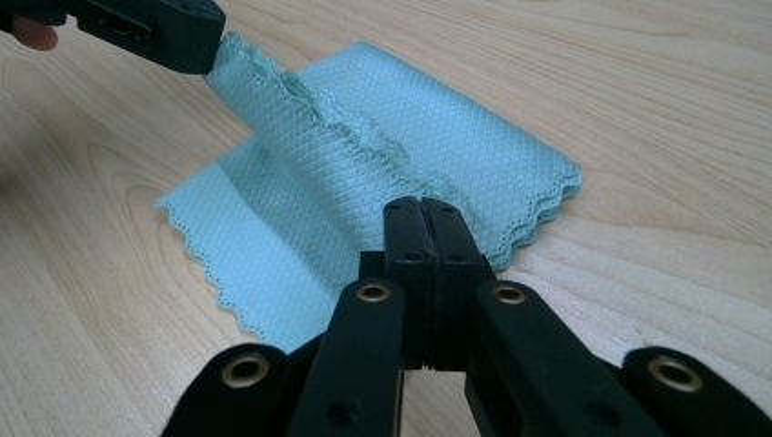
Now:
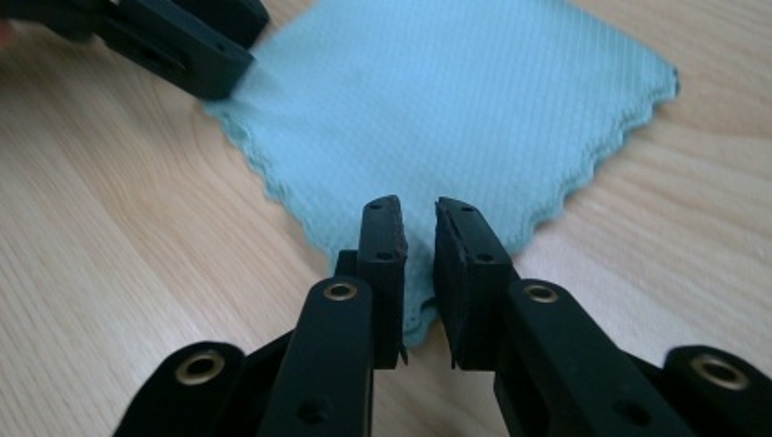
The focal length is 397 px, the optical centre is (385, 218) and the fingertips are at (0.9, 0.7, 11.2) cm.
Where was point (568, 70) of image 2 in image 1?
[491, 159]
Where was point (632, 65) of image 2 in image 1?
[545, 156]
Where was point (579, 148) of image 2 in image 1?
[501, 228]
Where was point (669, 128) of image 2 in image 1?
[573, 221]
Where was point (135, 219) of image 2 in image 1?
[105, 331]
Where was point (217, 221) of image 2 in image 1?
[176, 331]
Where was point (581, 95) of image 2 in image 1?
[502, 181]
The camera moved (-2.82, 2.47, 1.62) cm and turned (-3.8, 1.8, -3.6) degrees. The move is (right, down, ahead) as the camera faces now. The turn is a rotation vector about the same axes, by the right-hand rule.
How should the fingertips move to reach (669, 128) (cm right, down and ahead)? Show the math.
Match in image 1: (573, 221)
Lens distortion: small
Without the rotation = (573, 221) rotated by (3.8, -1.8, 3.6) degrees = (558, 206)
Shift in x = 558 - 669 = -111 px
Pixels from centre = 558 - 385 = 173 px
Depth = (focal length * move right - pixels from centre * move ahead) / shift = (397 * (-2.82) - 173 * 1.62) / (-111) = (-1119.54 - 280.26) / (-111) = -1399.8 / (-111) = 12.6 cm
Right of the camera = (x - centre x) * depth / focal length = (669 - 385) * 12.6 / 397 = 9.0 cm
Down from the camera = (y - centre y) * depth / focal length = (128 - 218) * 12.6 / 397 = -2.9 cm
From the fingertips = (right, down, depth) - fingertips = (9.0, -2.9, 12.6) - (0.9, 0.7, 11.2) = (8.1, -3.6, 1.4) cm
Is that point where the fingertips would close? no
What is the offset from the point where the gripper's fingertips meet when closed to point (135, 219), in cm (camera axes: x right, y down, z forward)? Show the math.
Match in image 1: (105, 331)
Lens distortion: small
Without the rotation = (105, 331) rotated by (3.8, -1.8, 3.6) degrees = (85, 287)
Shift in y = 287 - 219 = 68 px
Pixels from centre = 287 - 218 = 69 px
Depth = (focal length * move down - pixels from centre * move ahead) / shift = (397 * 2.47 - 69 * 1.62) / 68 = (980.59 - 111.78) / 68 = 868.81 / 68 = 12.8 cm
Right of the camera = (x - centre x) * depth / focal length = (135 - 385) * 12.8 / 397 = -8.1 cm
Down from the camera = (y - centre y) * depth / focal length = (219 - 218) * 12.8 / 397 = 0.0 cm
From the fingertips = (right, down, depth) - fingertips = (-8.1, 0.0, 12.8) - (0.9, 0.7, 11.2) = (-9.0, -0.7, 1.6) cm
Is that point where the fingertips would close? no
